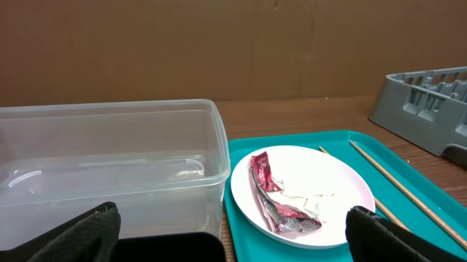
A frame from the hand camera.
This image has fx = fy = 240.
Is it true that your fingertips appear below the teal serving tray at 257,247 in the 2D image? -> no
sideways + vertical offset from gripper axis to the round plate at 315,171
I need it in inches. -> 5 inches to the right; 6 inches down
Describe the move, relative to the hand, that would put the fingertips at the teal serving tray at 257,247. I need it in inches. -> 1 inch to the right; 6 inches down; 4 inches forward
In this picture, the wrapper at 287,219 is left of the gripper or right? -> right
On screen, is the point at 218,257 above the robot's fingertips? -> no
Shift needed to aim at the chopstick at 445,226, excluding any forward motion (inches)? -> 10 inches to the right; 6 inches down
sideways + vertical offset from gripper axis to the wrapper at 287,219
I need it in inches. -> 2 inches to the right; 5 inches down
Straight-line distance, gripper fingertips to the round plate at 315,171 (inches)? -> 12 inches
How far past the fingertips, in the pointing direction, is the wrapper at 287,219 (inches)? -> 5 inches
